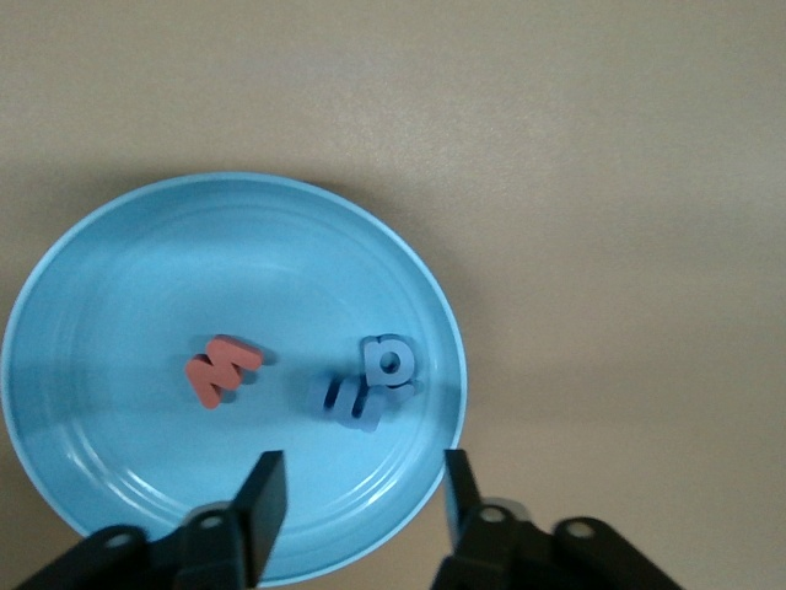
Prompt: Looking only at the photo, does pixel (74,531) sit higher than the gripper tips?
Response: No.

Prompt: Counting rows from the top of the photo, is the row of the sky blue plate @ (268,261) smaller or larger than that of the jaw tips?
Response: The row number is smaller for the sky blue plate @ (268,261).

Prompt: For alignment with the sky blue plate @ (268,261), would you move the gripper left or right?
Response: Left.

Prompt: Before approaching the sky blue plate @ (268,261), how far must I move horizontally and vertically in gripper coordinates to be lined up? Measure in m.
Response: Move 0.045 m left and 0.070 m up.

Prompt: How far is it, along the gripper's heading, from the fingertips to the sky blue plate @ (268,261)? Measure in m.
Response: It's 0.058 m.

